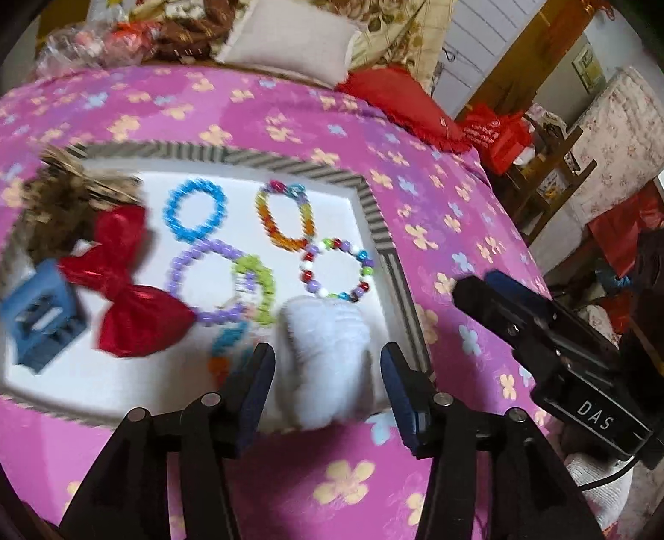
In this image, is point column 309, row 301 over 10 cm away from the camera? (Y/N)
Y

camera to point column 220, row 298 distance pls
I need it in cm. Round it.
17

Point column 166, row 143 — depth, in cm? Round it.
19

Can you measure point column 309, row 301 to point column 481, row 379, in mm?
220

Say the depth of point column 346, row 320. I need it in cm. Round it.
15

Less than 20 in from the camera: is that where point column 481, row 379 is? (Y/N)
Y

